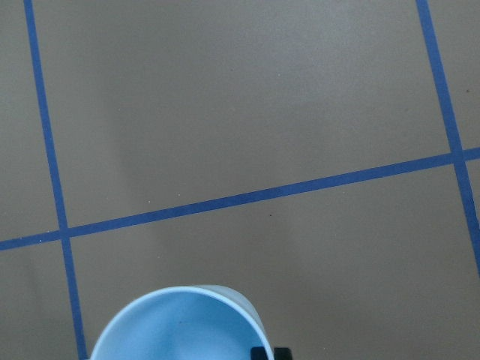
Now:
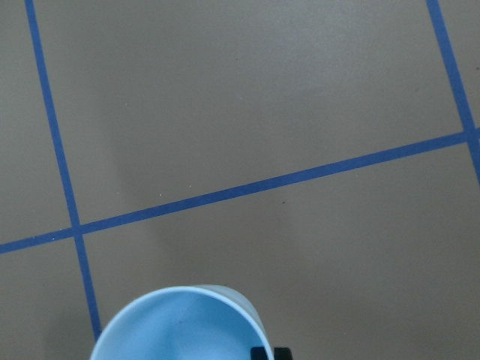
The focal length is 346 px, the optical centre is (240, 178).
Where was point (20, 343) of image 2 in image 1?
[2, 344]
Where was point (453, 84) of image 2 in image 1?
[443, 105]
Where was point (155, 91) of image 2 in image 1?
[149, 97]
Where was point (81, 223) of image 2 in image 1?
[69, 226]
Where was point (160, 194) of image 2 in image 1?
[149, 201]
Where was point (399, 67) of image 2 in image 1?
[391, 86]
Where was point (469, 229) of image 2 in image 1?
[453, 249]
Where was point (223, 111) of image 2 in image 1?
[215, 121]
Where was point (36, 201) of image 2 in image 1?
[25, 202]
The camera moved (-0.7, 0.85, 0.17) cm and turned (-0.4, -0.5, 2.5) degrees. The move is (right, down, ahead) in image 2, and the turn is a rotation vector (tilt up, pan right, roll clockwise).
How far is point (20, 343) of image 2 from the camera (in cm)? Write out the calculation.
Match in image 1: (2, 344)
Lens distortion: small
Corrected for the turn = (2, 344) rotated by (0.4, 0.5, -2.5) degrees = (15, 350)
Shift in y = 350 - 343 = 7 px, too small to triangulate
Depth ≈ 36.9 cm
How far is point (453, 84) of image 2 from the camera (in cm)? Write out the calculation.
Match in image 1: (443, 105)
Lens distortion: small
Corrected for the turn = (443, 105) rotated by (0.4, 0.5, -2.5) degrees = (444, 93)
Shift in x = 444 - 453 = -9 px, too small to triangulate
Depth ≈ 31.0 cm
